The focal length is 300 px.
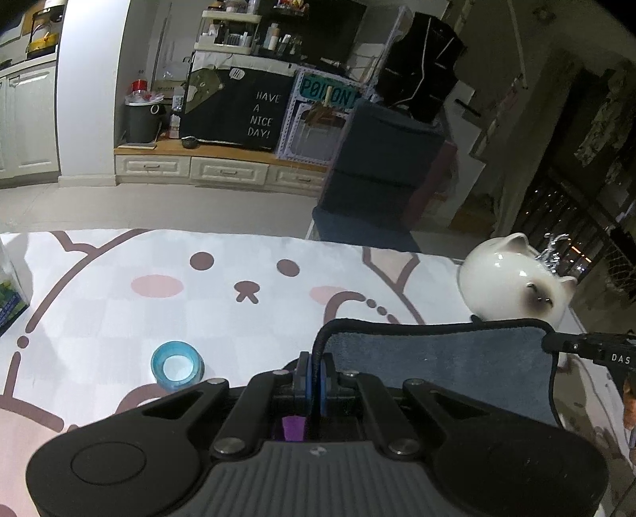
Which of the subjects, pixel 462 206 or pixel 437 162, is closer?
pixel 437 162

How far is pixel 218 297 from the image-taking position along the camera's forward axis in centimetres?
25.2

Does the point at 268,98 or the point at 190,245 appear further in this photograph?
the point at 268,98

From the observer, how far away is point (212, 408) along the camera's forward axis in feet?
0.257

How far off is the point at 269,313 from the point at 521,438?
0.740ft

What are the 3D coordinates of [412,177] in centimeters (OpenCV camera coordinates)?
(35.5, -41.7, 100.9)

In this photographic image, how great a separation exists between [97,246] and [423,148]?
1.010 metres

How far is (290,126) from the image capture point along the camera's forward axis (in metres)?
1.543

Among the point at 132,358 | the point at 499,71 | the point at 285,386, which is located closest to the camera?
the point at 285,386

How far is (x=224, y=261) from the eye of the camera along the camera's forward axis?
0.931 ft

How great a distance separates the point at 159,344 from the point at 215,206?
5.053ft

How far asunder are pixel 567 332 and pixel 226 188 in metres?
1.828

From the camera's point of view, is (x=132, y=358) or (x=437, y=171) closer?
(x=132, y=358)

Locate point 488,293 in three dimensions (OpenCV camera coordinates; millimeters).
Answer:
(218, 4, 333)

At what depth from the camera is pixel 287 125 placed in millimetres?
1539

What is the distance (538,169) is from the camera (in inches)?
82.13

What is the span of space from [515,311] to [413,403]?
0.317m

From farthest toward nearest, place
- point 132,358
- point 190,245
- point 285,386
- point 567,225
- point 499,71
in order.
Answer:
point 567,225 → point 499,71 → point 190,245 → point 132,358 → point 285,386

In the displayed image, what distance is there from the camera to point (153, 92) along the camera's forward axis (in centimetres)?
129.1

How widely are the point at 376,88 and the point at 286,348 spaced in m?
1.691

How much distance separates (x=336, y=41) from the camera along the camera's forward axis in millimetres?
1447

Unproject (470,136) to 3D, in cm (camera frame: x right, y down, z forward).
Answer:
(111.2, -111.0, 172.6)

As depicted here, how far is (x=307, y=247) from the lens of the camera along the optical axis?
33.6 cm
